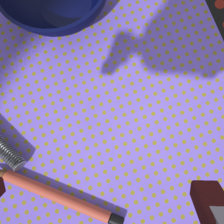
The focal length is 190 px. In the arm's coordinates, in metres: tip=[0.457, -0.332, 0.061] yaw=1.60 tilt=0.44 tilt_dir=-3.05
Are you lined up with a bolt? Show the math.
Bolt: at (3, 149)
Where the gripper would land: (120, 160)
Gap right in the picture ≈ -0.095 m
Gap up in the picture ≈ 0.009 m
Picture right, in the arm's axes = (cos(yaw), sin(yaw)) = (cos(1.60), sin(1.60)) = (-0.029, 1.000)
Picture up, in the arm's axes = (-sin(yaw), cos(yaw)) = (-1.000, -0.029)
Move = gap right × picture right + gap up × picture up = -0.095 × (-0.029, 1.000) + 0.009 × (-1.000, -0.029) = (-0.006, -0.095) m
Goal = tip + move = (0.457, -0.332) + (-0.006, -0.095) = (0.451, -0.427) m
Length of the move = √((-0.006)² + (-0.095)²) = 0.095 m
Lined up (within 0.02 m)? 0.095 ≥ 0.02, so no
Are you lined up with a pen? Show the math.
Pen: at (61, 197)
Where the gripper would land: (120, 160)
Gap right in the picture ≈ -0.047 m
Gap up in the picture ≈ -0.030 m
Picture right, in the arm's axes = (cos(yaw), sin(yaw)) = (cos(1.60), sin(1.60)) = (-0.029, 1.000)
Picture up, in the arm's axes = (-sin(yaw), cos(yaw)) = (-1.000, -0.029)
Move = gap right × picture right + gap up × picture up = -0.047 × (-0.029, 1.000) + (-0.030) × (-1.000, -0.029) = (0.031, -0.046) m
Goal = tip + move = (0.457, -0.332) + (0.031, -0.046) = (0.488, -0.378) m
Length of the move = √(0.031² + (-0.046)²) = 0.055 m
Lined up (within 0.02 m)? 0.055 ≥ 0.02, so no
